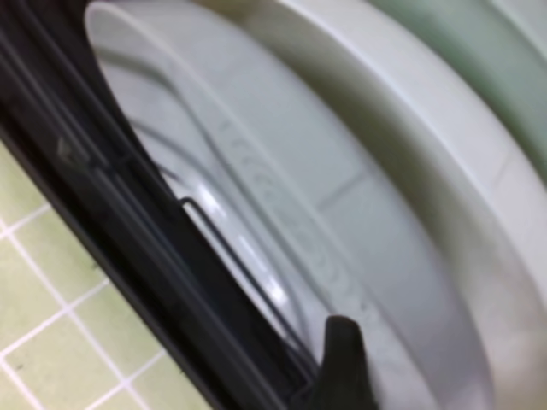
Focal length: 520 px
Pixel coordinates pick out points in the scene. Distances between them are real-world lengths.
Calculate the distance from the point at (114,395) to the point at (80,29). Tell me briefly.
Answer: Best guess: 7.2 inches.
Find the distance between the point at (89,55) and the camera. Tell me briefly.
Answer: About 10.0 inches from the camera.
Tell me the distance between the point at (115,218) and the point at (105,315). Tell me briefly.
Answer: Straight line: 2.0 inches.
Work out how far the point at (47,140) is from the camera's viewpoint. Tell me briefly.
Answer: Estimated at 9.9 inches.
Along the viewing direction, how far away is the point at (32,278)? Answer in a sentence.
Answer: The camera is 10.1 inches from the point at (32,278).
